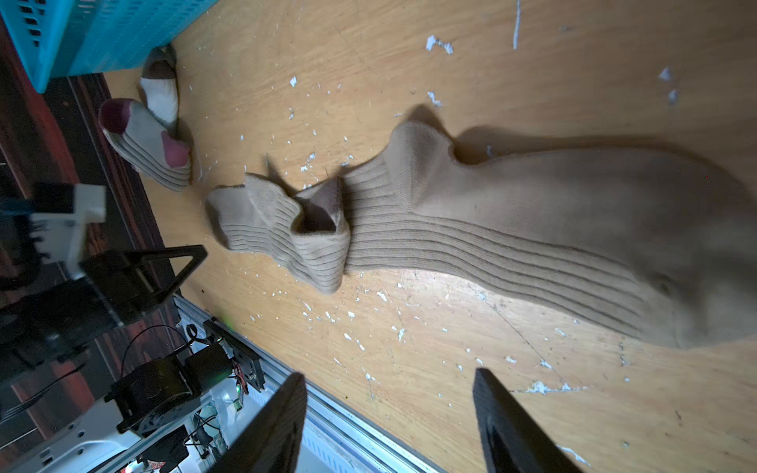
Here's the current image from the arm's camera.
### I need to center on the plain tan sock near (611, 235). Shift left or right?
Confirmed: right.

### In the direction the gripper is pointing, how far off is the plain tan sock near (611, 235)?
About 42mm.

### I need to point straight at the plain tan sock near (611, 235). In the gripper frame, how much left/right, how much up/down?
Move the gripper 100mm right and 36mm up.

